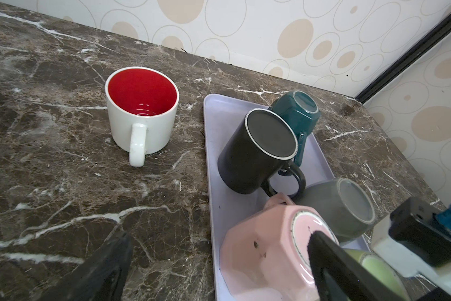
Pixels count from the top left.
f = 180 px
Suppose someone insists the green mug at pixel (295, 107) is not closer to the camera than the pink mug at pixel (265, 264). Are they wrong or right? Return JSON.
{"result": "right"}
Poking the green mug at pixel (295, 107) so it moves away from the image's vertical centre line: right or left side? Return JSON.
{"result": "left"}
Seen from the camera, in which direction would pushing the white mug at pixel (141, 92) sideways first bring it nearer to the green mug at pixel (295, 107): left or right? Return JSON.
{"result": "right"}
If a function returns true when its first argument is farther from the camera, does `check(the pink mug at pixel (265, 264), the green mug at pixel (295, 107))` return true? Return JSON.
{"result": "no"}
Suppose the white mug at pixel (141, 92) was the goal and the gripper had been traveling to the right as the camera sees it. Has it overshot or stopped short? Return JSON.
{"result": "overshot"}
